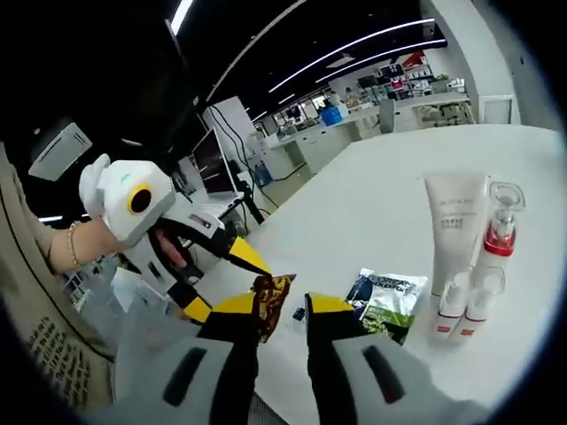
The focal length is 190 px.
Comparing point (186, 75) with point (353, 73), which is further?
point (353, 73)

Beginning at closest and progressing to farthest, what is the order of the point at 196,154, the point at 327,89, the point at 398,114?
the point at 196,154 → the point at 398,114 → the point at 327,89

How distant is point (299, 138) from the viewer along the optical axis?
2.944 meters

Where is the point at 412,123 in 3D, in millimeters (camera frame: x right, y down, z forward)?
(1520, -1030, 1583)

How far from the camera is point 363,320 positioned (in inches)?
8.20

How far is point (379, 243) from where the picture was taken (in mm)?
318

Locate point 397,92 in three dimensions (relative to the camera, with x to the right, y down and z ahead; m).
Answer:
(2.888, -2.985, 3.249)

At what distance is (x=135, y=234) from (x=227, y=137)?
456.2cm

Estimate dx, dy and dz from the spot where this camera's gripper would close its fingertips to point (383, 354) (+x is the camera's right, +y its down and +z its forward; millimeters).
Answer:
(23, -7, -85)

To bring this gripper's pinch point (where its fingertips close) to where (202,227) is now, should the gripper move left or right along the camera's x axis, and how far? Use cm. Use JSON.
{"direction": "left", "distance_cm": 9.1}

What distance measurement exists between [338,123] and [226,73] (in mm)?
2480

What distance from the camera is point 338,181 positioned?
0.654 meters

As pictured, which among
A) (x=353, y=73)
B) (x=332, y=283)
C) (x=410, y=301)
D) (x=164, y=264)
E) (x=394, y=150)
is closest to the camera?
(x=164, y=264)

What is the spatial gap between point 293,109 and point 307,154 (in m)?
3.030

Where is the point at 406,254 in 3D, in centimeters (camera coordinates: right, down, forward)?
(21.3, 7.2, 26.1)

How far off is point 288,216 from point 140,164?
0.519 m

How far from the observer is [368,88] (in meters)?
3.885

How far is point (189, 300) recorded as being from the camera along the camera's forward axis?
0.136 meters

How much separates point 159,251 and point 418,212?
444mm

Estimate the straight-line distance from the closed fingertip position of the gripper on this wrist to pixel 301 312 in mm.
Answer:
185

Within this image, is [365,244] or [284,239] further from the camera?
[284,239]

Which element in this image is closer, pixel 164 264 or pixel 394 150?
pixel 164 264

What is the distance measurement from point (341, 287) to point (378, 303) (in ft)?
0.252

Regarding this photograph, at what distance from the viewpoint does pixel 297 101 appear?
505.2 centimetres

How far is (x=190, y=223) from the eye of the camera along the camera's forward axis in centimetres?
17.5

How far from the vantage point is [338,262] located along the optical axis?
33.6 centimetres

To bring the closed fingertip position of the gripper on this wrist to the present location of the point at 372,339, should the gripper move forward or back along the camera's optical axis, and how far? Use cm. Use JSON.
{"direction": "back", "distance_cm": 7.6}
